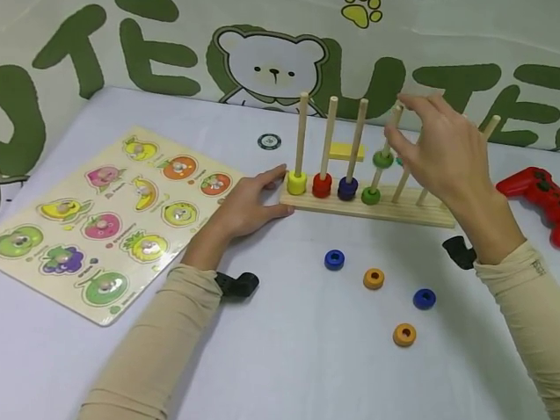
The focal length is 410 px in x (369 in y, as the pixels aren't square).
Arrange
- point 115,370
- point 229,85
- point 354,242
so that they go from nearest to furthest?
point 115,370
point 354,242
point 229,85

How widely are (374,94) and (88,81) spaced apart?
479 millimetres

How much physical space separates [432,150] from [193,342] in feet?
1.10

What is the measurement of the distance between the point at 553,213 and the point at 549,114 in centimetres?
20.3

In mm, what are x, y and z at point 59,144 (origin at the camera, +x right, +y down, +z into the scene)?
(-341, -115, 708)

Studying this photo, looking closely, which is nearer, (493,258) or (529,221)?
(493,258)

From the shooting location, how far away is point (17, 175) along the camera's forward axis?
663 mm

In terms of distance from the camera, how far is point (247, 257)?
572 mm

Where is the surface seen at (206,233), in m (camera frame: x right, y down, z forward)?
(-0.086, 0.031, 0.517)

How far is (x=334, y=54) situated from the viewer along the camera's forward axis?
0.63m

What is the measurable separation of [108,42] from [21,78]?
14.9cm

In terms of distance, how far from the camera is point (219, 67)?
70.3 centimetres

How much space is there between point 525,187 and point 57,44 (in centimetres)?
72.9

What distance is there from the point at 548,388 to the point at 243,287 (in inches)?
13.67

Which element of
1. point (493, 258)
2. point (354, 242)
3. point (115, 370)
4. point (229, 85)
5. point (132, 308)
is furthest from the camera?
point (229, 85)

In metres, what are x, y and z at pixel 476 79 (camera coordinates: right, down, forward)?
(0.308, -0.229, 0.598)

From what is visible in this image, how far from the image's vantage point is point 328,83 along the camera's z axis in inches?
27.01

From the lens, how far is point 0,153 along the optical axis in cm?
63.7

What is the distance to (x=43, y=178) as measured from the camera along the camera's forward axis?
26.07 inches

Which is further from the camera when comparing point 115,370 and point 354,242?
point 354,242

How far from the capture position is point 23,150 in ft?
2.21

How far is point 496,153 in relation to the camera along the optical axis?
70.0 cm

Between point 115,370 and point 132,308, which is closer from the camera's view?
point 115,370
